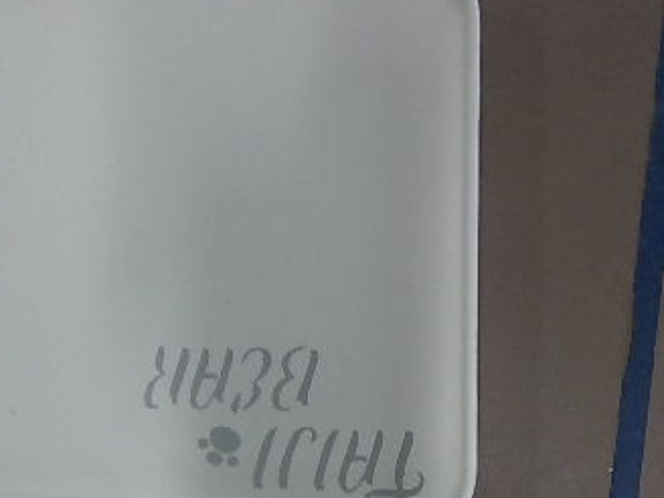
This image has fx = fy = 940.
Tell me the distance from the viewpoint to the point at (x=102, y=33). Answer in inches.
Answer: Roughly 13.7 in.
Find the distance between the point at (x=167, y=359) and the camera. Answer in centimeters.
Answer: Roughly 35.5 cm.
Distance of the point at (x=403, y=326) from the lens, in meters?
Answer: Roughly 0.337 m.
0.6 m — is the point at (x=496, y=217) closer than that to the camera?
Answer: Yes.
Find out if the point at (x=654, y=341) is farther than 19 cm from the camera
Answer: Yes.
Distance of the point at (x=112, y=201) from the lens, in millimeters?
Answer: Roughly 354 mm.
